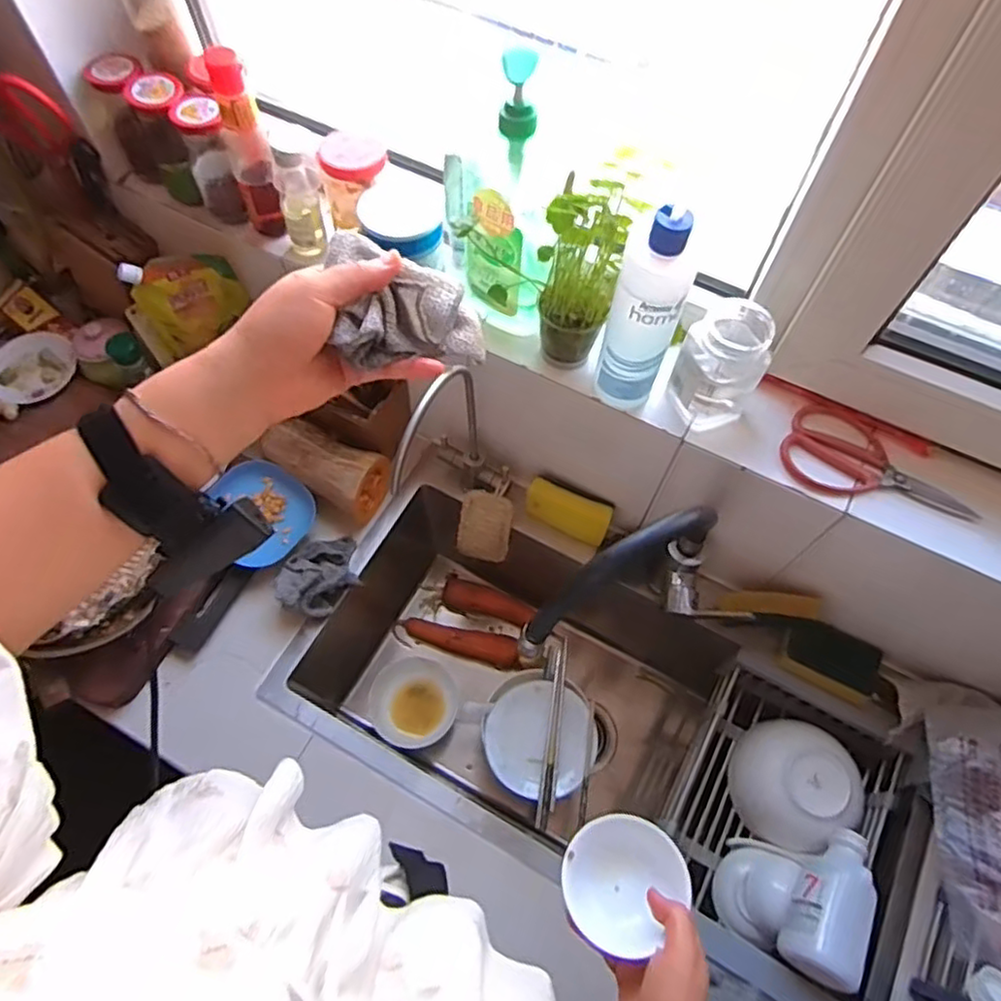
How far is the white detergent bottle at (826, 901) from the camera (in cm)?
69.6
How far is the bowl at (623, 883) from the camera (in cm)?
52.7
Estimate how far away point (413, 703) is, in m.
0.955
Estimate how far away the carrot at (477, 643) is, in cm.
103.4
